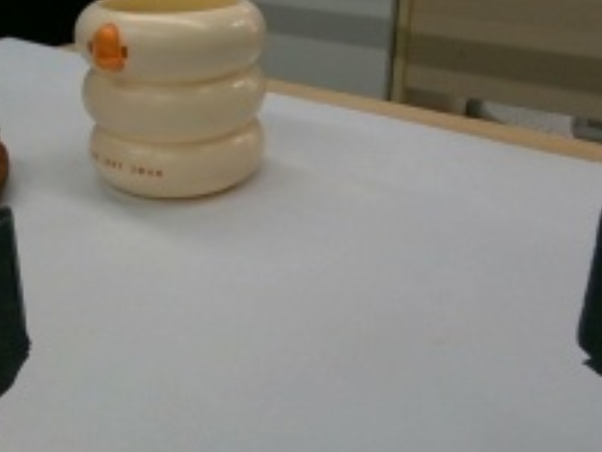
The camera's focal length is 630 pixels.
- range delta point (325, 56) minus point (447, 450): 55.2 inches.
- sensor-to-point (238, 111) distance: 13.0 inches.
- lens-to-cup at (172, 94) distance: 12.3 inches.
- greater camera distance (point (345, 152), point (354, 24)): Point (354, 24).
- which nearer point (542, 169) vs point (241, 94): Point (241, 94).
